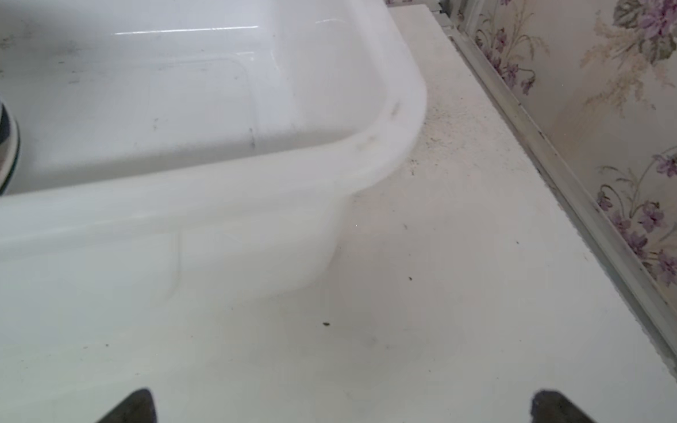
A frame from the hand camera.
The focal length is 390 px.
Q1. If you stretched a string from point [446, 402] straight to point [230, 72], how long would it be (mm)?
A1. 292 mm

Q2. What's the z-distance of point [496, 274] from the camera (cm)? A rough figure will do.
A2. 26 cm

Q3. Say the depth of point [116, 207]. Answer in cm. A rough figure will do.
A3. 11 cm

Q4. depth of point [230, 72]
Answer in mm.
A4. 340 mm

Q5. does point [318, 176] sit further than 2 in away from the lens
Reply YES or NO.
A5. YES

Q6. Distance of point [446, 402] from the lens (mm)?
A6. 220 mm

